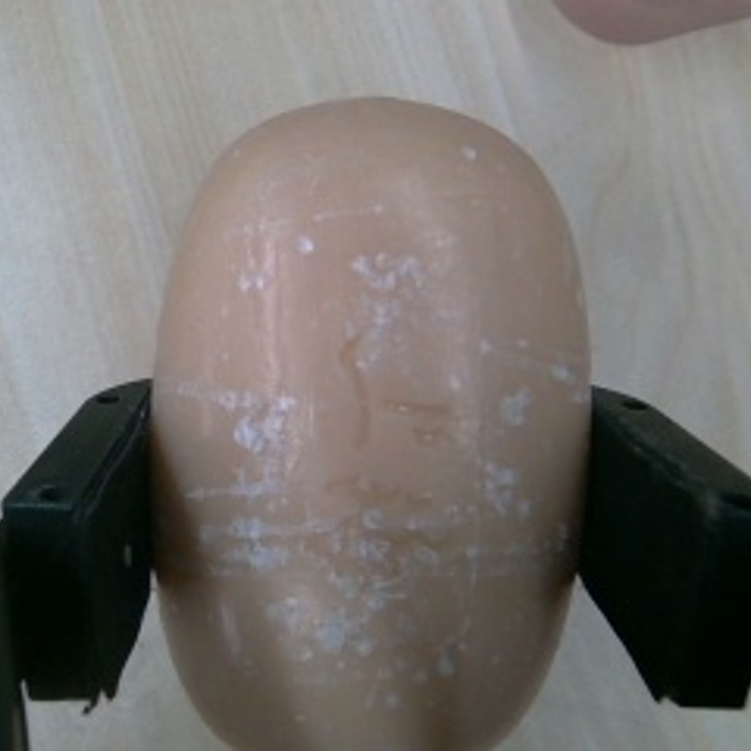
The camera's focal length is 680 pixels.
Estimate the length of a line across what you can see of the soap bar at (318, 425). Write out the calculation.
True size: about 5.2 cm
Edges: (154, 425), (586, 425)
Size in pixels = 586 - 154 = 432 px
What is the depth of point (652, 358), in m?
0.153
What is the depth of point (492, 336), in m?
0.074
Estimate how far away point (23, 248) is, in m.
0.148
